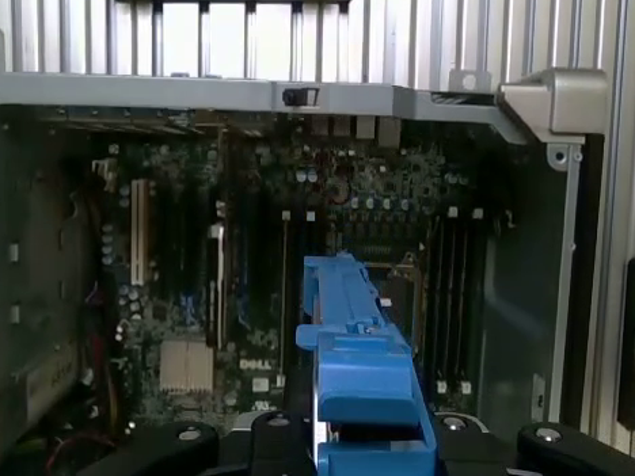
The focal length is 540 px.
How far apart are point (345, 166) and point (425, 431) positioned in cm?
34.8

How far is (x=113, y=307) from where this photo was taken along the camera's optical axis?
452 millimetres

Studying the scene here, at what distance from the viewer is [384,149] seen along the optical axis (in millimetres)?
445

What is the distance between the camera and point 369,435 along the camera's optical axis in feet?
0.359

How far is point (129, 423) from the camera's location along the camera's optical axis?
1.526ft

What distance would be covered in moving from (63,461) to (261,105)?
0.311 m

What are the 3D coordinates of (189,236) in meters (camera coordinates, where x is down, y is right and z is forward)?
(-0.001, -0.107, 0.448)

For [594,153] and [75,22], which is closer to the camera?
[594,153]

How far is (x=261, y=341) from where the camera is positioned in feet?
1.516

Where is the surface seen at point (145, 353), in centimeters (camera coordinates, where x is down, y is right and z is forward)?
(9.9, -14.8, 46.0)

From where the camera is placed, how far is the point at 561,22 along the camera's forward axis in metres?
0.455

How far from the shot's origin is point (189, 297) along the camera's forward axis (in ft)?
1.462

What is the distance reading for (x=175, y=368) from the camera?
457 millimetres

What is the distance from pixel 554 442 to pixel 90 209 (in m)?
0.403

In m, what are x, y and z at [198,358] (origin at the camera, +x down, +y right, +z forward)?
(0.102, -0.101, 0.457)

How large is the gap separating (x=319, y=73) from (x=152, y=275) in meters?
0.221

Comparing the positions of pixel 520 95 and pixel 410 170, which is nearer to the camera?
pixel 520 95

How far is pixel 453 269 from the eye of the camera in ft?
1.507

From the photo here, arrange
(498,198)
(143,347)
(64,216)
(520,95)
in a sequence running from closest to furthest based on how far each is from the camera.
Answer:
(520,95) < (64,216) < (498,198) < (143,347)

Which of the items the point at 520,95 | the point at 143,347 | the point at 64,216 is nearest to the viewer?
the point at 520,95

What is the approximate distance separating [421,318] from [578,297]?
161mm

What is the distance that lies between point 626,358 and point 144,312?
437mm

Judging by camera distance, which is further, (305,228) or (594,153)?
(305,228)
